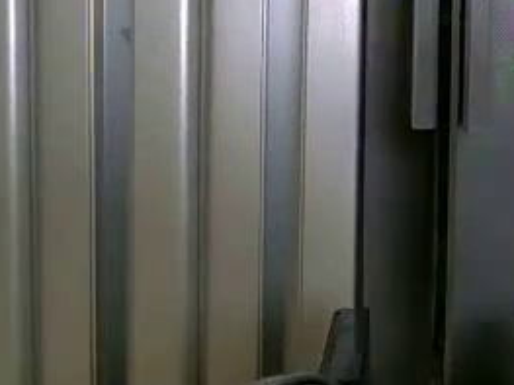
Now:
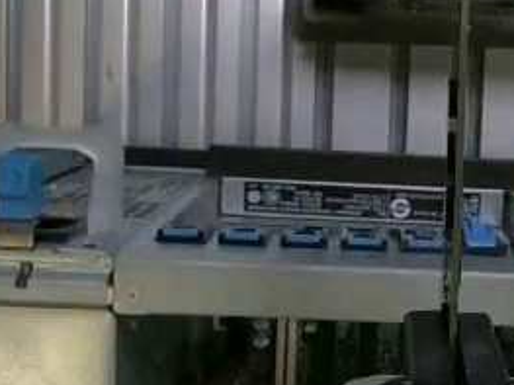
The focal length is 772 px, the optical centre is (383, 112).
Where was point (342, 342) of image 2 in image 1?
out of view
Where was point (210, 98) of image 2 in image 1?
out of view
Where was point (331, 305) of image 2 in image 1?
out of view
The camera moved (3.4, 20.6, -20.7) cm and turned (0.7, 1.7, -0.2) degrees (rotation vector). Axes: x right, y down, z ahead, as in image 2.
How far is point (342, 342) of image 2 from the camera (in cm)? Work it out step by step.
Match in image 1: out of view, so can't triangulate
Estimated depth: about 39.1 cm
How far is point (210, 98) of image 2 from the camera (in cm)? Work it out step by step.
Match in image 1: out of view, so can't triangulate
Estimated depth: about 39.9 cm
